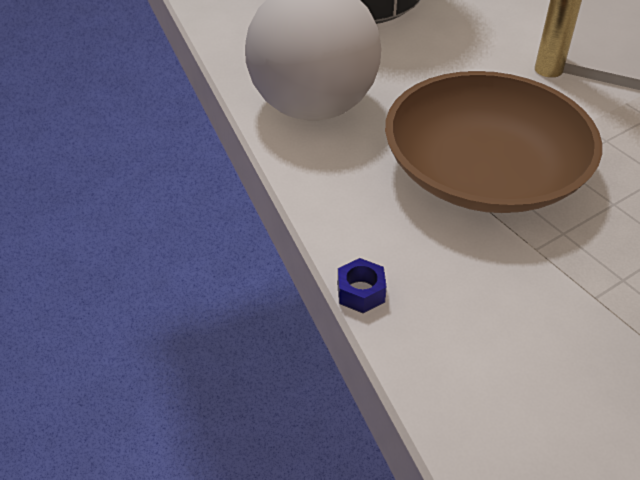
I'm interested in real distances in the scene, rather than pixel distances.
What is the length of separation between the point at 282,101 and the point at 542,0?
0.591 feet

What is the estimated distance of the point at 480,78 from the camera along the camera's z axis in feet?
1.106

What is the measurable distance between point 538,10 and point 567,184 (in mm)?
151

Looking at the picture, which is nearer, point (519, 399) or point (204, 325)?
point (519, 399)

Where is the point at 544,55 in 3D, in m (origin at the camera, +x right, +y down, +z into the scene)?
(0.102, -0.084, 0.364)

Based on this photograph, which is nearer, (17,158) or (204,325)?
(204,325)

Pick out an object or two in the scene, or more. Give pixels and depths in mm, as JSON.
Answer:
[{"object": "bowl", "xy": [493, 141], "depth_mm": 330}, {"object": "ball", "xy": [313, 55], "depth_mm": 306}]

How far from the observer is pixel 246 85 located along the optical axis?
0.365 m

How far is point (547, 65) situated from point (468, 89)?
2.06 inches

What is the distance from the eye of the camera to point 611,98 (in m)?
0.360

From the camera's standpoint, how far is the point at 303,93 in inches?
12.36

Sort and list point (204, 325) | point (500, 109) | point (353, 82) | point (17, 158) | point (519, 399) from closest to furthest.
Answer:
point (519, 399) → point (353, 82) → point (500, 109) → point (204, 325) → point (17, 158)

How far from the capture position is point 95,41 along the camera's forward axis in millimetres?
1576

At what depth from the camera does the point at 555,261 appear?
28.8 cm

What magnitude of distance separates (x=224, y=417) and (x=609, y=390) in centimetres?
77.8

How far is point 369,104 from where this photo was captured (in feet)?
1.165

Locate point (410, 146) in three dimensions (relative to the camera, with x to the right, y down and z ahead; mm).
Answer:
(36, -38, 321)

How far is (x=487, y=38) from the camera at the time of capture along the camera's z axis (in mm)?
394
